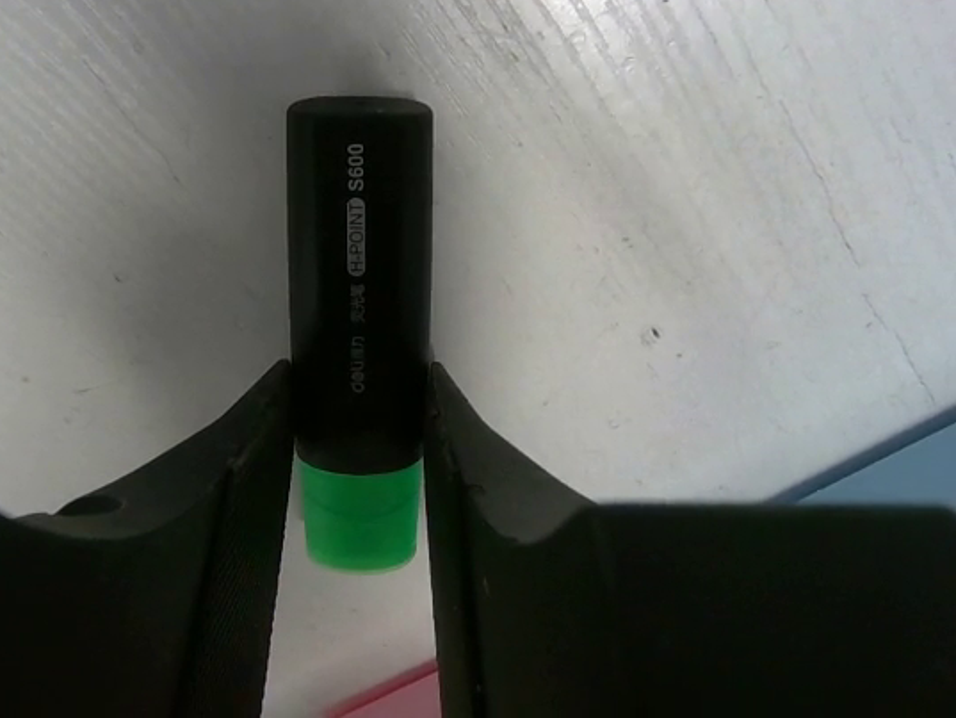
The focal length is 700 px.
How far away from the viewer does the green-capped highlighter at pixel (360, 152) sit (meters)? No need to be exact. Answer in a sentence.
Relative to the camera, the green-capped highlighter at pixel (360, 152) sits at a depth of 0.11 m.
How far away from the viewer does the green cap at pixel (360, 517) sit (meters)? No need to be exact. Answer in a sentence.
Relative to the camera, the green cap at pixel (360, 517) sits at a depth of 0.14 m.
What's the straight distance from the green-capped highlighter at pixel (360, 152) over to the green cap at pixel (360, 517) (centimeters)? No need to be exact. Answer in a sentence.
From the green-capped highlighter at pixel (360, 152) to the green cap at pixel (360, 517) it is 7 cm.
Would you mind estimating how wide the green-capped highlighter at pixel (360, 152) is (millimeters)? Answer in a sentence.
The breadth of the green-capped highlighter at pixel (360, 152) is about 25 mm.
